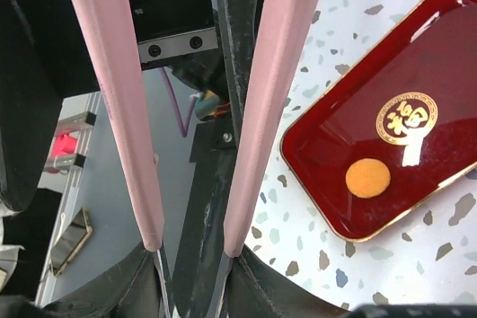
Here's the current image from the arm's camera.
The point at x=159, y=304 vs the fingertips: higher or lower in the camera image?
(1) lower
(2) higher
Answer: (1) lower
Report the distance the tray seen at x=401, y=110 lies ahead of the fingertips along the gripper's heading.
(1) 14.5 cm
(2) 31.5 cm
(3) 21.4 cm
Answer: (3) 21.4 cm
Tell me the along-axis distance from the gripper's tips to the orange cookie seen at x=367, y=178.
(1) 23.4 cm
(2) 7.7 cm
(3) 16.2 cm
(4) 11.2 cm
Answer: (3) 16.2 cm
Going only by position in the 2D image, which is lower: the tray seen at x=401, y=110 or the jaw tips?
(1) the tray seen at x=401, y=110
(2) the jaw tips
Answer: (2) the jaw tips
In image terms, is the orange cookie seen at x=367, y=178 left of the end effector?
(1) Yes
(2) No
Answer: (2) No
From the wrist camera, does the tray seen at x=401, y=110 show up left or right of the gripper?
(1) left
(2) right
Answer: (2) right
